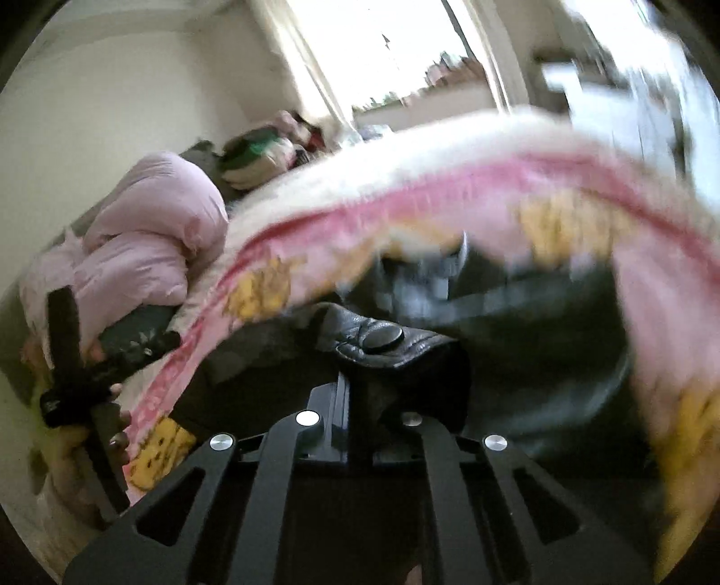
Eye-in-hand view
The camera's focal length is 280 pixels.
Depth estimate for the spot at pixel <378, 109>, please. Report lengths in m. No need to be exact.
2.24 metres
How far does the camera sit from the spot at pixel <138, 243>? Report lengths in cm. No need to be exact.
59 centimetres
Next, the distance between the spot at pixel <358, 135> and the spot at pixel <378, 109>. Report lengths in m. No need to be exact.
0.36 metres
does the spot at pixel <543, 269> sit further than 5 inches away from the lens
yes
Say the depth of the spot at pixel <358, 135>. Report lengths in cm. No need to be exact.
227 centimetres
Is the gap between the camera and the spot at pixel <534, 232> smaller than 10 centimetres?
no
